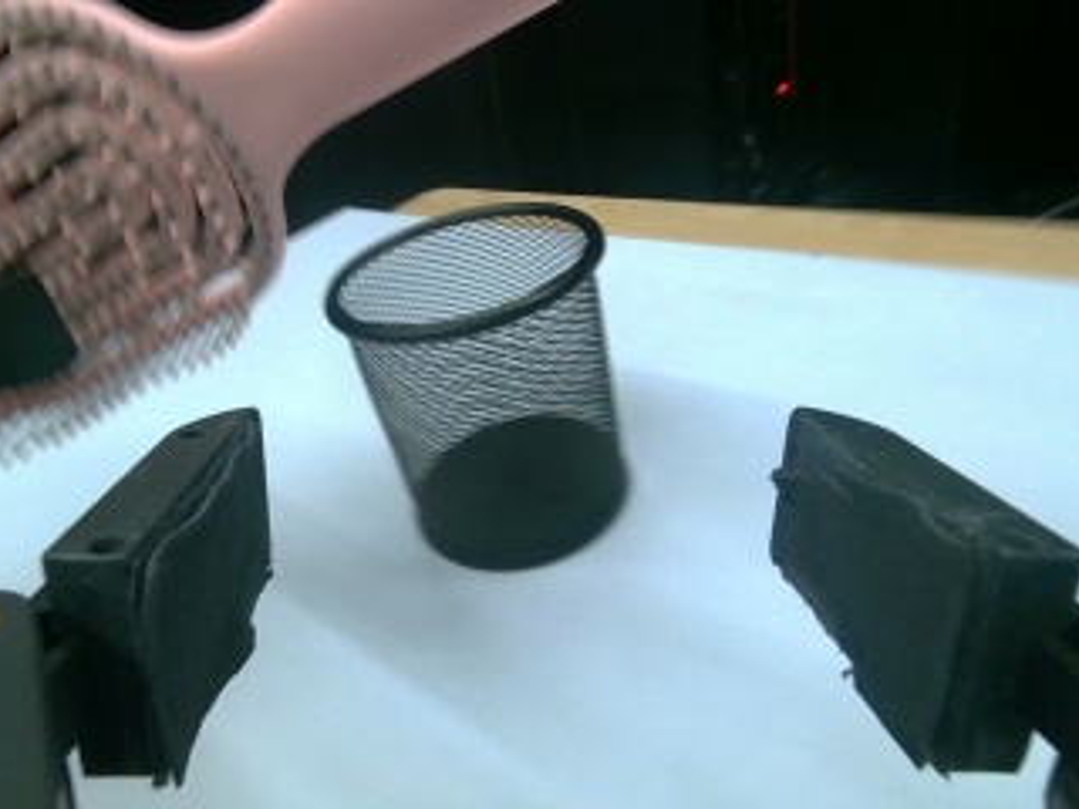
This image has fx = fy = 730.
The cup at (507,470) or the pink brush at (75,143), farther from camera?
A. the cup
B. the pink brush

A. the cup

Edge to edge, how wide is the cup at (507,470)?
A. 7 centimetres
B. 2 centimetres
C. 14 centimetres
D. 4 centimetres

A. 7 centimetres

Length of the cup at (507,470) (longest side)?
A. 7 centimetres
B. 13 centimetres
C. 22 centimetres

B. 13 centimetres

